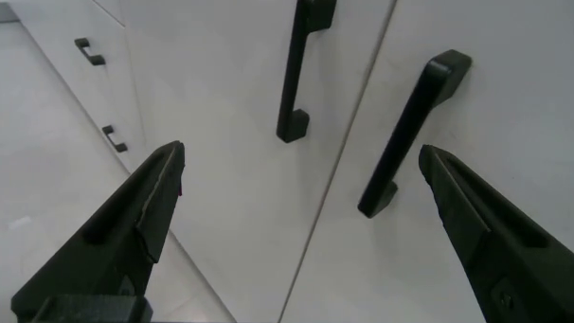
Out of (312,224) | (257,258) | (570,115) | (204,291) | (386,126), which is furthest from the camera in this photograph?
(204,291)

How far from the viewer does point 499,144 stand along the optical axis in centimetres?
15.0

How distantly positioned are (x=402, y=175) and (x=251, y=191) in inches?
7.25

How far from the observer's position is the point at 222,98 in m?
0.305

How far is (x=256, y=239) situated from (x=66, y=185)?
0.775m

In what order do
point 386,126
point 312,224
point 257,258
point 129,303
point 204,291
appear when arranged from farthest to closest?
point 204,291 > point 257,258 > point 312,224 > point 386,126 > point 129,303

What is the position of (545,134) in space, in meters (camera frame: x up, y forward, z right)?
(0.012, 0.135, 0.112)

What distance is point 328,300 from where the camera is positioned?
12.95 inches

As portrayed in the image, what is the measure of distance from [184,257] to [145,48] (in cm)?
55.8

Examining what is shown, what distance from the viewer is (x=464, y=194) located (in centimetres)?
9.9

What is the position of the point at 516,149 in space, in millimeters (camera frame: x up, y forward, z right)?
(6, 145, 107)

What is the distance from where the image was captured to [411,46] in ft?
0.532

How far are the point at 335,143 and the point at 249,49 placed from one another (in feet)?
0.334

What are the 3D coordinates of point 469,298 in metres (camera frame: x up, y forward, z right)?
(-0.088, 0.199, 0.116)

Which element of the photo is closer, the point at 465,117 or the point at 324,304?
the point at 465,117

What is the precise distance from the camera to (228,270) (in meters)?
0.519

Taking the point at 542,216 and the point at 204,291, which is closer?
the point at 542,216

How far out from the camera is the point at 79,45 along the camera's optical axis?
0.604m

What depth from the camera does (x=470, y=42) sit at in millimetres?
141

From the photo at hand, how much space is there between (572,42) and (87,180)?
3.469 feet

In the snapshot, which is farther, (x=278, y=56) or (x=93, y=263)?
(x=278, y=56)

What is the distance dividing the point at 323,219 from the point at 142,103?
1.184 ft

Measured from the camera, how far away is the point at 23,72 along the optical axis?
4.080 feet
